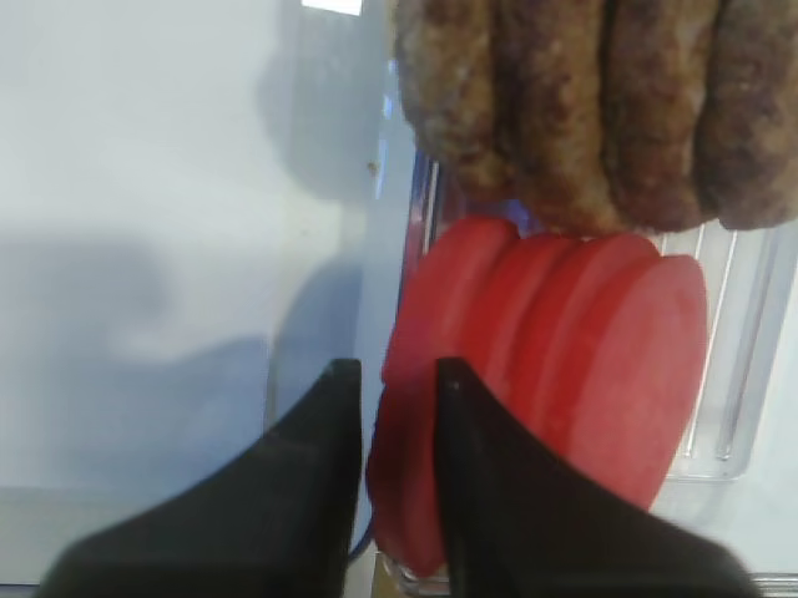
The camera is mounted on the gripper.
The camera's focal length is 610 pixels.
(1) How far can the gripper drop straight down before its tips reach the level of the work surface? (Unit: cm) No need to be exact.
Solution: 6 centimeters.
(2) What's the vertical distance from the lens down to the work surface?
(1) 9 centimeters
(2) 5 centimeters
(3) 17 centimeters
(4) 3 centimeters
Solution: 3
